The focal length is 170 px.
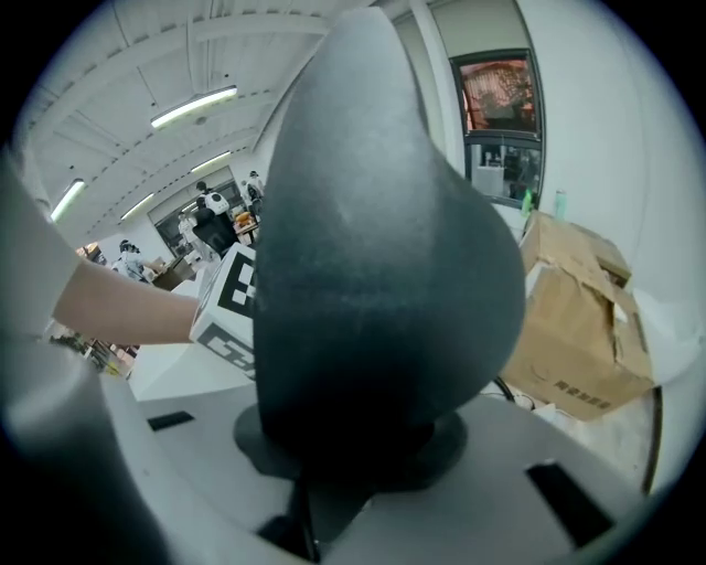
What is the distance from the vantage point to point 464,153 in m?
1.210

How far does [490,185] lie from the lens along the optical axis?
1277mm

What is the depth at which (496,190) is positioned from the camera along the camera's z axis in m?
1.256
